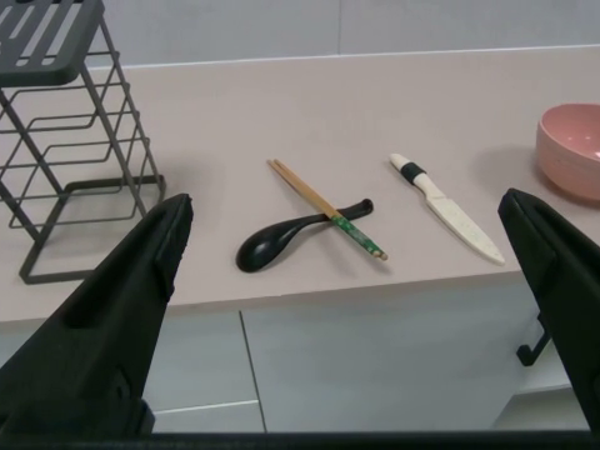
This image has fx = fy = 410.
**From the point at (330, 121), how far is the black spoon at pixel (291, 230)? Round it.**
28 cm

**Is a white knife in the frame?**
yes

**Does the point at (328, 306) fall at a range of less than 23 cm from the camera?**
no

